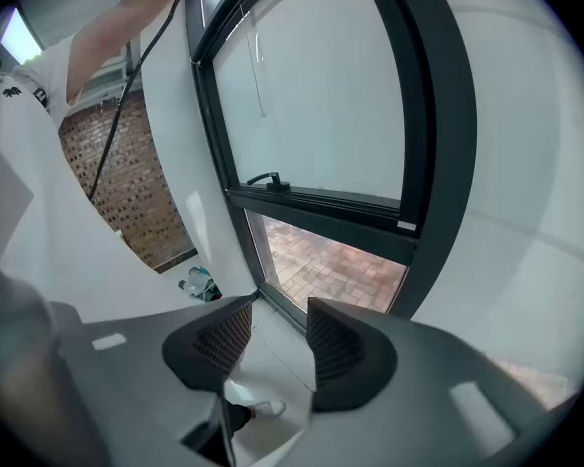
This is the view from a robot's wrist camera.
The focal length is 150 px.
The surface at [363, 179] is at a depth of 32.0 centimetres.
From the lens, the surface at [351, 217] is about 31.4 centimetres away.
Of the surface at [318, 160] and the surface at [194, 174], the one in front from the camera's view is the surface at [318, 160].
